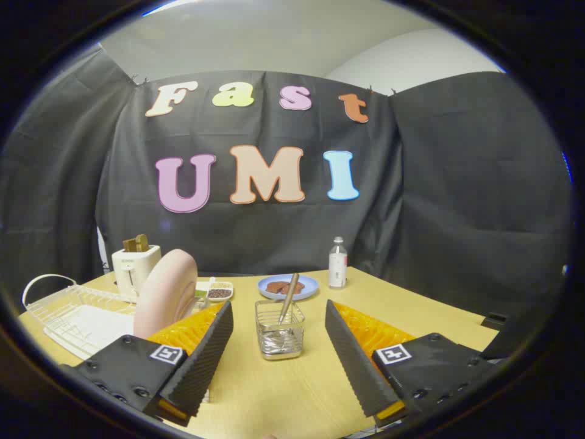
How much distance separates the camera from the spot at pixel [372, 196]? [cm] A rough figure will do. 105
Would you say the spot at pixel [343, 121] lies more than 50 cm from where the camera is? yes
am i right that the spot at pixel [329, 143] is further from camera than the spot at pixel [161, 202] yes
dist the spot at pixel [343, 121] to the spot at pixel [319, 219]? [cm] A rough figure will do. 71
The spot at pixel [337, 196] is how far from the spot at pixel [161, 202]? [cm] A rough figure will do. 88
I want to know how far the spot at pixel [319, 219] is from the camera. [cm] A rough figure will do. 101
